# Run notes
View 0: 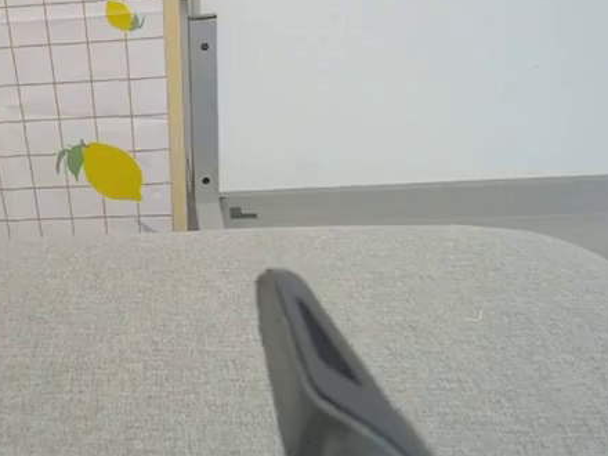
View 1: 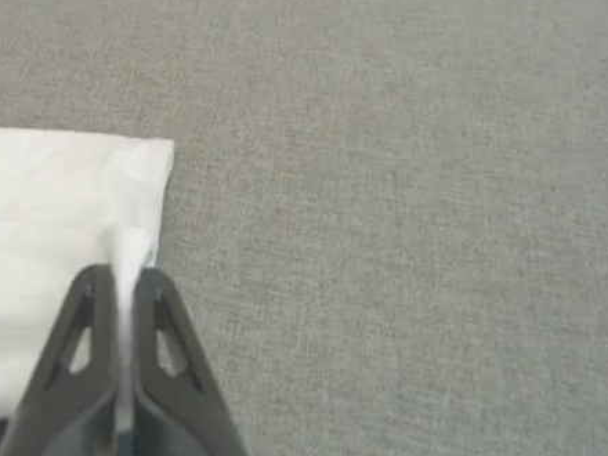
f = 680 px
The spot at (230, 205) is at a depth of 25 centimeters.
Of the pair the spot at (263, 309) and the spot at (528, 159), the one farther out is the spot at (528, 159).
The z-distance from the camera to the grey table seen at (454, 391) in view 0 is 34 centimeters.
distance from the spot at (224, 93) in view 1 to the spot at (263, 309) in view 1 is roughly 10 centimeters
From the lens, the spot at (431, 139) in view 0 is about 110 centimeters away.
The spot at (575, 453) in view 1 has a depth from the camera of 22 centimeters.
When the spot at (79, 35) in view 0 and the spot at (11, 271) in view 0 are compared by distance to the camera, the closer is the spot at (11, 271) in view 0.
